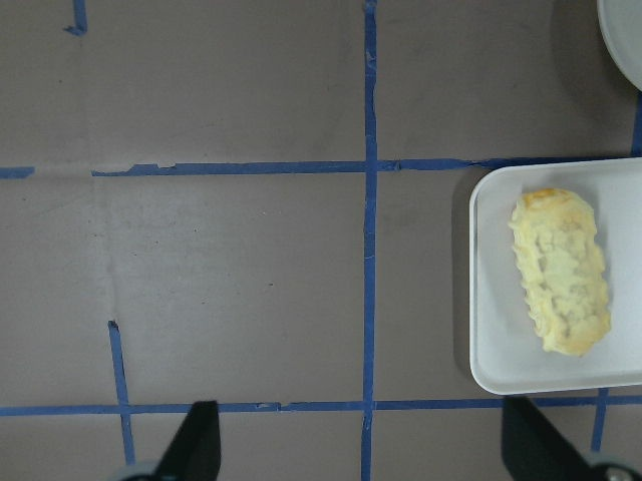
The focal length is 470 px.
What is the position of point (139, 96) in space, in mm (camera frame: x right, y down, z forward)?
(-158, -125, 403)

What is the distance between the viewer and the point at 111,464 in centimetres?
48.7

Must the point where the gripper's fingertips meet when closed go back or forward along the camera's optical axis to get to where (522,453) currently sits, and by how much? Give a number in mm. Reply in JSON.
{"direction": "back", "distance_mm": 30}

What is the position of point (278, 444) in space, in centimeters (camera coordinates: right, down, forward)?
(-4.6, 21.1, 48.2)

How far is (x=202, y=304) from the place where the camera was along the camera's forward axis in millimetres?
447

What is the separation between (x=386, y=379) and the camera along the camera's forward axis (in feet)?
1.525

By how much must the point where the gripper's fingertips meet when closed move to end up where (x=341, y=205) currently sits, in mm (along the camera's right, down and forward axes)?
(5, -89, 266)

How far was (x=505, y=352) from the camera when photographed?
456mm

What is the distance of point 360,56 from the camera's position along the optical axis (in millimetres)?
396

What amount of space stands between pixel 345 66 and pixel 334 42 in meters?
0.021

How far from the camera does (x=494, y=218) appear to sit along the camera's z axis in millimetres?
426

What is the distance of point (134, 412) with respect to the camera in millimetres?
473

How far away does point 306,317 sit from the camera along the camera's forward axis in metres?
0.450

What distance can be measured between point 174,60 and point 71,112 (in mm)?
102

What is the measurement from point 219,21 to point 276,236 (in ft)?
0.624

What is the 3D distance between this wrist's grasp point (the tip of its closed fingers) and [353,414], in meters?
0.336

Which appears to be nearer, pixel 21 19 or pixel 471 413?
pixel 21 19

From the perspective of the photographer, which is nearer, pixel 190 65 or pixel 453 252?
pixel 190 65

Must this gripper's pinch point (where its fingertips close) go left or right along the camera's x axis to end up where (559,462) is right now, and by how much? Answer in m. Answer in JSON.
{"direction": "right", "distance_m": 0.044}

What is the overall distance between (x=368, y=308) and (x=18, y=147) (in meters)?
0.349

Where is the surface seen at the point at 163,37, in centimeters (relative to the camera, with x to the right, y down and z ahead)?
(-13.5, -17.1, 39.3)

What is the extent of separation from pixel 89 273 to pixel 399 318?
11.70 inches

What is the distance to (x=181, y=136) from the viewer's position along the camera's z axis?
41.1cm

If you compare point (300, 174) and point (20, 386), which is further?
point (20, 386)

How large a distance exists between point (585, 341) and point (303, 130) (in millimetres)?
310
